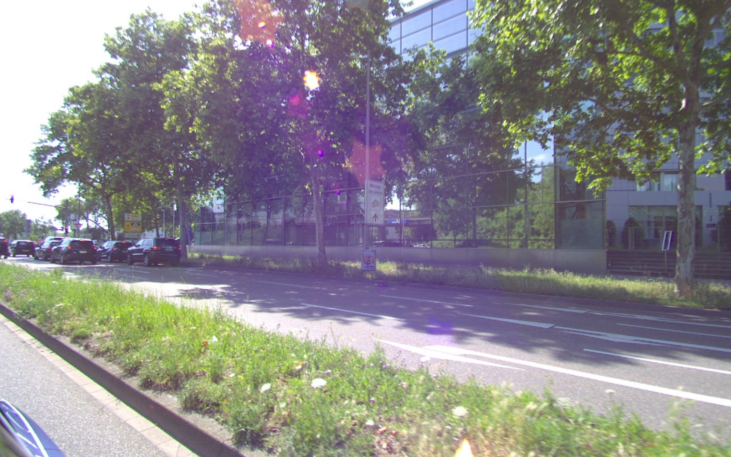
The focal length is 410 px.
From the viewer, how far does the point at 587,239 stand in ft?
68.9

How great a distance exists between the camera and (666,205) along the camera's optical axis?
122 feet

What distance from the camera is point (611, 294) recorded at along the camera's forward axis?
11.5m

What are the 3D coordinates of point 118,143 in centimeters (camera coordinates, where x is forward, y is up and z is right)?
(2588, 535, -1597)

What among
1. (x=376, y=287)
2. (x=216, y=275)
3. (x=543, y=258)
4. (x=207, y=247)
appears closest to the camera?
(x=376, y=287)

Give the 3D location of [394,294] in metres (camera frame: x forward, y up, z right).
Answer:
(12.52, -1.98, 0.87)

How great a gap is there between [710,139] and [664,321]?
7.23m

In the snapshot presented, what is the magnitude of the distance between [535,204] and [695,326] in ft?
49.9

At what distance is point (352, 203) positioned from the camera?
38.0m

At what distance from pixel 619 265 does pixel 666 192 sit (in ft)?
74.7

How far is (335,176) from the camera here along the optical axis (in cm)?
1921

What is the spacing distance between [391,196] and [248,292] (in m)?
10.6

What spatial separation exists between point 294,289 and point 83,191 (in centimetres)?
3935

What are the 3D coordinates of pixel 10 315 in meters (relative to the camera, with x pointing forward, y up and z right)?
(7.14, -1.52, -6.40)

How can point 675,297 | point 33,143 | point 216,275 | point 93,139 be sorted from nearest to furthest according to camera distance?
point 675,297 < point 216,275 < point 93,139 < point 33,143

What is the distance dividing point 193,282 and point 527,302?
38.2ft

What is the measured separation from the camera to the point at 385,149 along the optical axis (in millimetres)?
19184

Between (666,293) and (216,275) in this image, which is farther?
(216,275)

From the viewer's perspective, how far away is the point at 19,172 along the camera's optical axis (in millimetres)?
36449

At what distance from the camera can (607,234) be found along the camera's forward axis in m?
20.4

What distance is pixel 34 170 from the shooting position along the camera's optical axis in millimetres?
37119

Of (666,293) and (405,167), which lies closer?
(666,293)

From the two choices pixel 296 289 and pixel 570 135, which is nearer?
pixel 296 289
